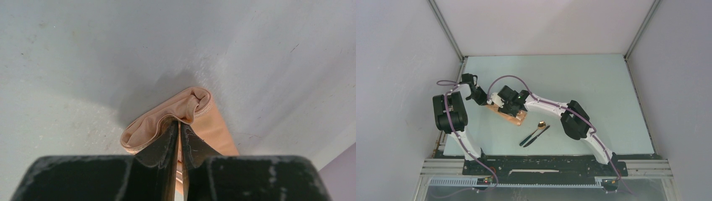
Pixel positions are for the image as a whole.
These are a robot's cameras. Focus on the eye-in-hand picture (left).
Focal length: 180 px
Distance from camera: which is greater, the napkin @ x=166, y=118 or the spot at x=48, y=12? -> The napkin @ x=166, y=118
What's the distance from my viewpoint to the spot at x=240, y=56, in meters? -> 0.142 m
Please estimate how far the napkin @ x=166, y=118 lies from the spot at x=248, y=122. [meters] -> 0.124 m
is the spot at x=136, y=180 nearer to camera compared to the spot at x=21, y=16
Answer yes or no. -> Yes
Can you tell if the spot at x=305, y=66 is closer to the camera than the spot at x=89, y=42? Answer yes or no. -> No
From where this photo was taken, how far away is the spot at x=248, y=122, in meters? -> 0.217 m
